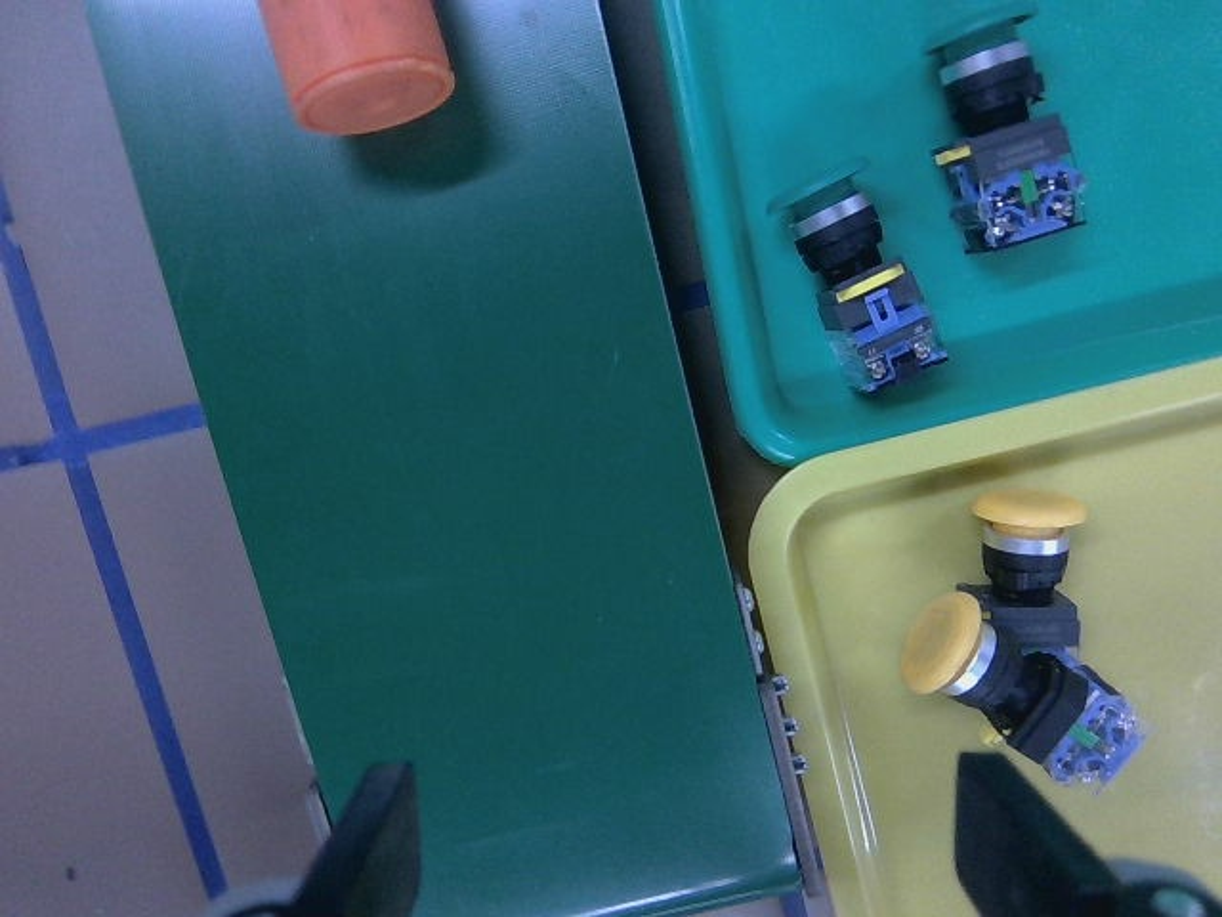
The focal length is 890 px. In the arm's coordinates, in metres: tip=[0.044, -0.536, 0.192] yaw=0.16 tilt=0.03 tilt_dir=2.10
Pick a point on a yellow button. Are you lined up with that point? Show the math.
Yellow button: at (944, 639)
Going straight down, the gripper lands at: (657, 606)
Error right in the picture: about 0.097 m
Error up in the picture: about -0.017 m
Picture right, in the arm's axes = (cos(yaw), sin(yaw)) = (cos(0.16), sin(0.16)) = (0.987, 0.159)
Picture up, in the arm's axes = (-sin(yaw), cos(yaw)) = (-0.159, 0.987)
Move = error right * picture right + error up * picture up = 0.097 * (0.987, 0.159) + (-0.017) * (-0.159, 0.987) = (0.098, -0.001) m
New position = tip + move = (0.044, -0.536) + (0.098, -0.001) = (0.142, -0.537) m
Distance to move = sqrt(0.098^2 + (-0.001)^2) = 0.098 m
Lined up (within 0.02 m)? 0.098 >= 0.02, so no
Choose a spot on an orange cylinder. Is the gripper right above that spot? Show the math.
Orange cylinder: at (363, 65)
Going straight down, the gripper lands at: (657, 606)
Error right in the picture: about -0.074 m
Error up in the picture: about 0.156 m
Picture right, in the arm's axes = (cos(yaw), sin(yaw)) = (cos(0.16), sin(0.16)) = (0.987, 0.159)
Picture up, in the arm's axes = (-sin(yaw), cos(yaw)) = (-0.159, 0.987)
Move = error right * picture right + error up * picture up = -0.074 * (0.987, 0.159) + 0.156 * (-0.159, 0.987) = (-0.098, 0.142) m
New position = tip + move = (0.044, -0.536) + (-0.098, 0.142) = (-0.054, -0.394) m
Distance to move = sqrt((-0.098)^2 + 0.142^2) = 0.173 m
Lined up (within 0.02 m)? 0.173 >= 0.02, so no
